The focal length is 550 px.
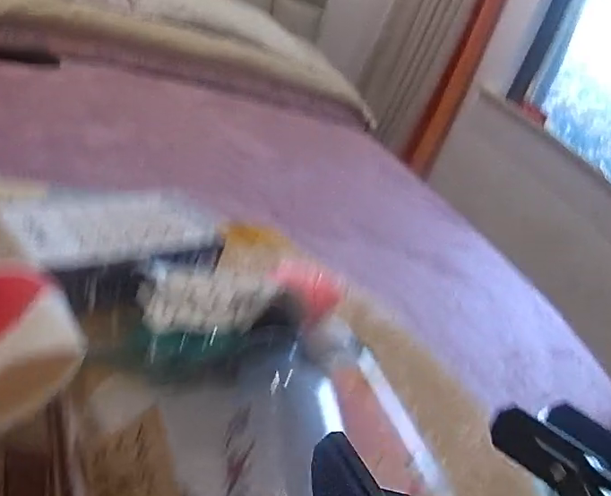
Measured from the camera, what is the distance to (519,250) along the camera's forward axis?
2199 mm

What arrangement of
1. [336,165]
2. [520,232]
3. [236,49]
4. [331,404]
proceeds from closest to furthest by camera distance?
[331,404] → [336,165] → [236,49] → [520,232]

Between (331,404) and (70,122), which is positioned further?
(70,122)

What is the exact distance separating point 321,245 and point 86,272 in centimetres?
75.5

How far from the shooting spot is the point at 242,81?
5.550 ft

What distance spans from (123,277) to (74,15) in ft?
4.302

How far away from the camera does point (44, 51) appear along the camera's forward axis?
4.105 feet

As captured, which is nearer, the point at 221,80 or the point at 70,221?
the point at 70,221

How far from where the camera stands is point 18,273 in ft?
0.676

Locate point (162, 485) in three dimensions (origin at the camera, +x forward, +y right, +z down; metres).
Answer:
(0.181, -0.048, 0.086)

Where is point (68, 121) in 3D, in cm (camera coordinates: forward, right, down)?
(97.5, -44.2, -25.4)

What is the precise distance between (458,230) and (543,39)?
1318 millimetres

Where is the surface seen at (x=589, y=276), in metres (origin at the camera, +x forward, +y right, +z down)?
(1.944, 1.118, 0.075)

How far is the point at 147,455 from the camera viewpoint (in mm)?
190

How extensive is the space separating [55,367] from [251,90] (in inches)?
65.12

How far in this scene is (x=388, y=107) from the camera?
266.1 cm

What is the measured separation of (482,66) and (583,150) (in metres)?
0.603

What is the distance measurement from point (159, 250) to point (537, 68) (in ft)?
8.071

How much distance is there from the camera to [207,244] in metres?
0.321

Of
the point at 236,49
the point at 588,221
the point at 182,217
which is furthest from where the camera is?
the point at 588,221

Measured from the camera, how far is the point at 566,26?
7.149 ft

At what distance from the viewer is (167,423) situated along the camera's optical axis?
24.7 centimetres

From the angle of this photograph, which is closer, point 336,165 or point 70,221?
point 70,221
